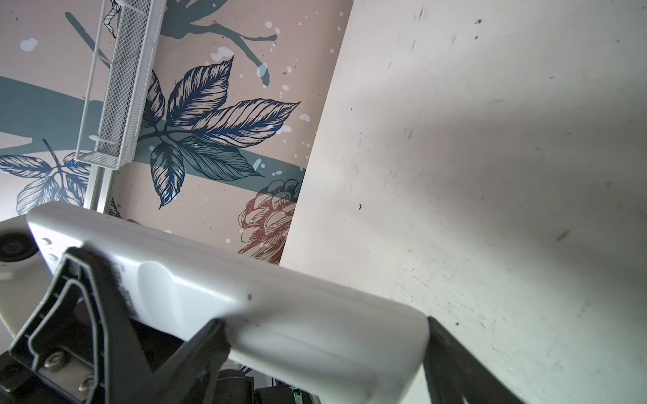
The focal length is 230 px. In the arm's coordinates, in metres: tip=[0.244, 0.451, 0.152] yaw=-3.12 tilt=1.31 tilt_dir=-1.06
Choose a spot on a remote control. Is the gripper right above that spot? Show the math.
Remote control: pixel (280, 314)
Where the gripper would land: (320, 328)
Error right in the image ~ 0.008 m (measured parallel to the ground, though from here the point appears left of the landing spot)
Error up in the image ~ 0.003 m
Image right, in the arm's axes = (cos(yaw), sin(yaw)) = (cos(-3.12), sin(-3.12)) = (-1.000, -0.022)
Image up, in the arm's axes = (-sin(yaw), cos(yaw)) = (0.022, -1.000)
Move = error right * image right + error up * image up = 0.008 * (-1.000, -0.022) + 0.003 * (0.022, -1.000) = (-0.008, -0.003) m
Target = tip + move = (0.244, 0.451) + (-0.008, -0.003) = (0.236, 0.448) m
Length of the move = sqrt((-0.008)**2 + (-0.003)**2) = 0.009 m
Lined up (within 0.02 m)? 0.009 < 0.02, so yes
